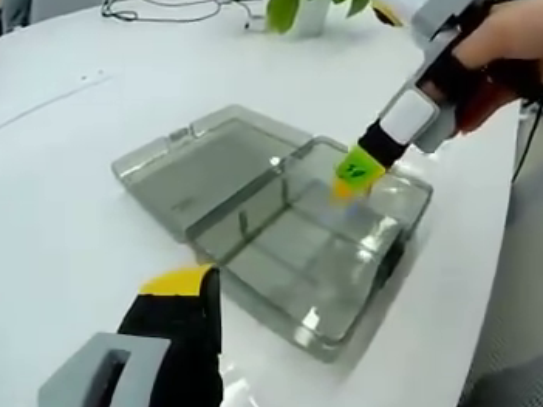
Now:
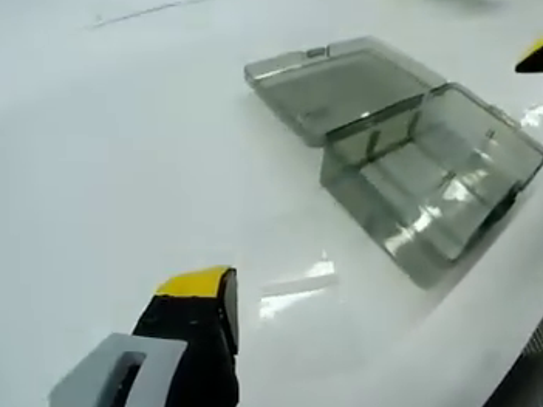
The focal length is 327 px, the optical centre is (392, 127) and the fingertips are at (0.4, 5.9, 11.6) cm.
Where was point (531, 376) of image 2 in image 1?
out of view
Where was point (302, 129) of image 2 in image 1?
[171, 224]
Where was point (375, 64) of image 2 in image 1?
[243, 132]
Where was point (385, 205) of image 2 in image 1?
[271, 285]
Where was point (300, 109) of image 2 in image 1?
[168, 202]
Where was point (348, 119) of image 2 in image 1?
[210, 207]
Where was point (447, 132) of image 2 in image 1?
[324, 188]
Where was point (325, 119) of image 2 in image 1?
[192, 209]
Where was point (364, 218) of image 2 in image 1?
[247, 307]
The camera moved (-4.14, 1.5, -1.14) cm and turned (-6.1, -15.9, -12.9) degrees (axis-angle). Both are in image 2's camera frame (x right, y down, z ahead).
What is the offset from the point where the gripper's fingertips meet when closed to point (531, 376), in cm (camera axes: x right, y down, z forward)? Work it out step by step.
Match in image 1: out of view, so can't triangulate
Estimated depth ≈ 16.3 cm
Right of the camera ≈ 9.7 cm
Down from the camera ≈ 17.4 cm
From the fingertips = (right, down, depth) - fingertips = (9.7, 17.4, 16.3) - (0.4, 5.9, 11.6) = (9.3, 11.5, 4.7) cm
Between the fingers? no
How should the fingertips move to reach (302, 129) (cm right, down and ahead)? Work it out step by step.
Match in image 1: (171, 224)
Lens distortion: too large to triangulate
Estimated depth ≈ 22.7 cm
Right of the camera ≈ -6.4 cm
Down from the camera ≈ 0.1 cm
From the fingertips = (right, down, depth) - fingertips = (-6.4, 0.1, 22.7) - (0.4, 5.9, 11.6) = (-6.8, -5.8, 11.1) cm
Between the fingers? no
